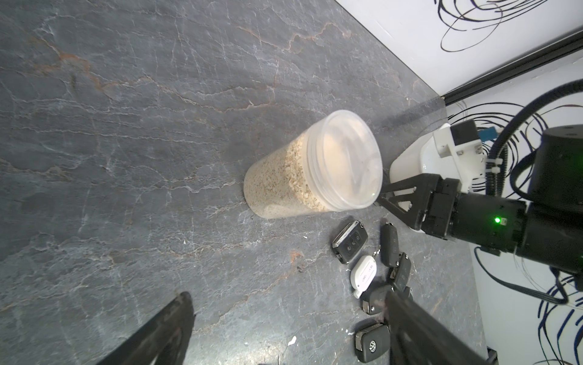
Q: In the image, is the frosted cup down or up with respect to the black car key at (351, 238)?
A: up
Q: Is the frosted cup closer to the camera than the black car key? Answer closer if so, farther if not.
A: closer
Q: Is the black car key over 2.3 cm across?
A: yes
